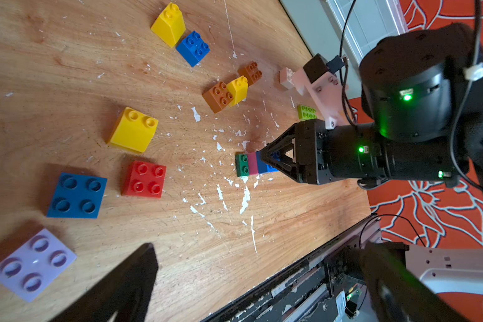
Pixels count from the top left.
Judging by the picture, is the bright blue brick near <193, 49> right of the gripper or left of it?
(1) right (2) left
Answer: 2
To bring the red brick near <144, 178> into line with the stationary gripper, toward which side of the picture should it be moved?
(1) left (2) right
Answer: 2
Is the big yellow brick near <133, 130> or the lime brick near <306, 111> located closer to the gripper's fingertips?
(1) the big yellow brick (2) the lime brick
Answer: 1
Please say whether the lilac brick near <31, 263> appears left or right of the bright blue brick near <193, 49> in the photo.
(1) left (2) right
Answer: 1
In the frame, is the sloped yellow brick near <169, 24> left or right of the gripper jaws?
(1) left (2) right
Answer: 1
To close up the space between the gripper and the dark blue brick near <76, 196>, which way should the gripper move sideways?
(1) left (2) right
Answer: 1
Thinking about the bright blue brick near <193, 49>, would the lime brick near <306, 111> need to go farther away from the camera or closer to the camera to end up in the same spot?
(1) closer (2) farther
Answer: 1
